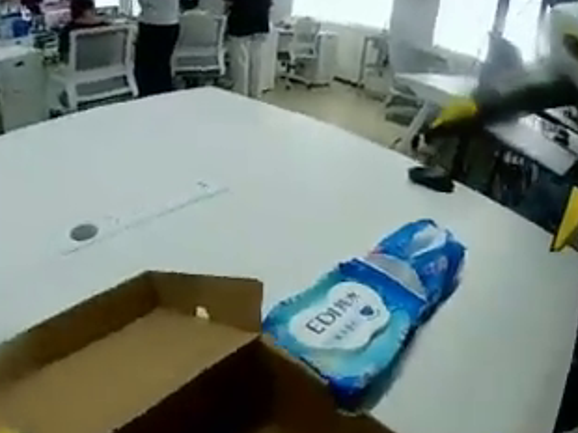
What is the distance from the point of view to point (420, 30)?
398.3 centimetres

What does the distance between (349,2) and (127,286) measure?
16.087 ft

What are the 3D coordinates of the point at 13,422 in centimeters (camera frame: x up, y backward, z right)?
(-14.4, -20.2, -19.6)

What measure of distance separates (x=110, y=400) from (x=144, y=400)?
2.8 cm

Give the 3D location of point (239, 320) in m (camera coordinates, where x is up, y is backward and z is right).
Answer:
(-0.077, -0.285, -0.037)

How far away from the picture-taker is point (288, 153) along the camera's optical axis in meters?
0.797

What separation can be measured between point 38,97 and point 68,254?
8.614 feet

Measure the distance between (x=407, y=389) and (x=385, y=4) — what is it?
4747 millimetres

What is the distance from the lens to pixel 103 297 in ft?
1.087

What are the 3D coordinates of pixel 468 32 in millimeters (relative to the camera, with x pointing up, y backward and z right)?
(2073, -3705, 2012)

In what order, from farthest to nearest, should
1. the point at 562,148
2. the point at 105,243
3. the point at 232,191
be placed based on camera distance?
1. the point at 562,148
2. the point at 232,191
3. the point at 105,243

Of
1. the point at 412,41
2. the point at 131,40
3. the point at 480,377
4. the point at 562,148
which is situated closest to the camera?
the point at 480,377

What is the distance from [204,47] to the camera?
2.970 meters

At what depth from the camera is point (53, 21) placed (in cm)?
227.7

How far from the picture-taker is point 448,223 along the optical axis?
647 millimetres

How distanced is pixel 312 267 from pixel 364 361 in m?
0.181

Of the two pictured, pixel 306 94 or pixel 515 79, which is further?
pixel 306 94

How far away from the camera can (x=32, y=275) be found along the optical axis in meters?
0.399

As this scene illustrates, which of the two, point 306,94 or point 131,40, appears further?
point 306,94

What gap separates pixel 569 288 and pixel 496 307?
0.210m

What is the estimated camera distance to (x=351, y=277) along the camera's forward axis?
427 mm

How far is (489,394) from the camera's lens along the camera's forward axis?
0.345 meters

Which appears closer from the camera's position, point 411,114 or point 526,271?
point 526,271
